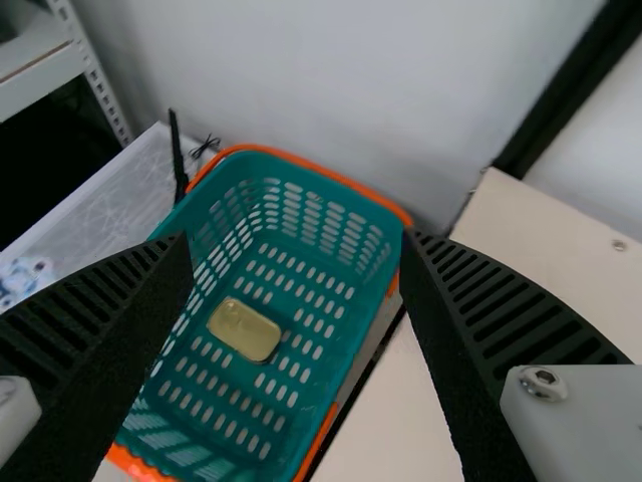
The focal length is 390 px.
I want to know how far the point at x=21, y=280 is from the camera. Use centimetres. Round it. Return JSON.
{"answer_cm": 68}

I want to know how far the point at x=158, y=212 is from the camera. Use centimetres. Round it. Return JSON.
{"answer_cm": 83}

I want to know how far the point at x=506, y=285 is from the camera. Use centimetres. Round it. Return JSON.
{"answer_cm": 10}

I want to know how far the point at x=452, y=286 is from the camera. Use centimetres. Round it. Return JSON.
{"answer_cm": 10}

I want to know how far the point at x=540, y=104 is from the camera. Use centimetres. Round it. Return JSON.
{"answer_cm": 40}

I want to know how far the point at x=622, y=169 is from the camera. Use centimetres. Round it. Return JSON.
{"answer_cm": 44}

